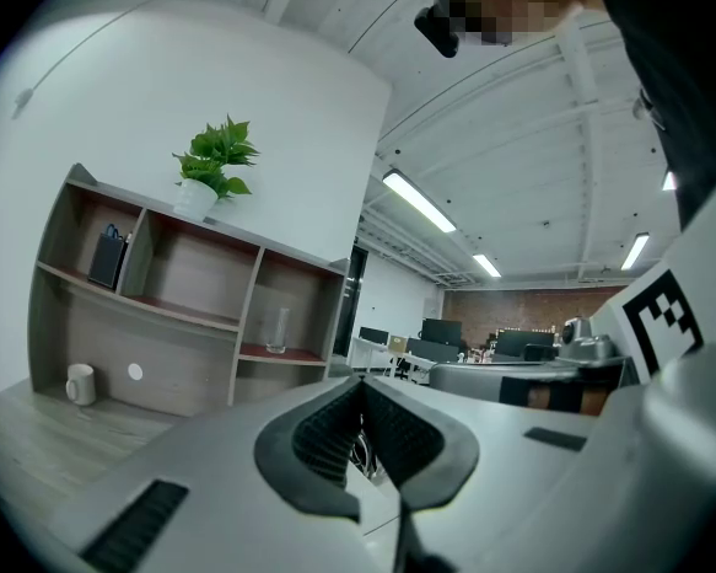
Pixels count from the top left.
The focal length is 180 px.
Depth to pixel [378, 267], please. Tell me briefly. The estimated depth of pixel [378, 267] from the camera is 4.37 m.
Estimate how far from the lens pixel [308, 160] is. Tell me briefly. The camera sees pixel [308, 160] at a depth of 0.62 m.
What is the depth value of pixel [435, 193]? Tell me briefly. The range from the camera to pixel [435, 193] is 2.19 m.
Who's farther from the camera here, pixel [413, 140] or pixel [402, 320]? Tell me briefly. For pixel [413, 140] versus pixel [402, 320], the deeper object is pixel [402, 320].
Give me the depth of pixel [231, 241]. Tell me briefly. From the viewpoint of this photo, pixel [231, 241] is 0.42 m away.
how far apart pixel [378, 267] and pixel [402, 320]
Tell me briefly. In the real scene, pixel [378, 267] and pixel [402, 320] are separated by 1.54 m, point to point.
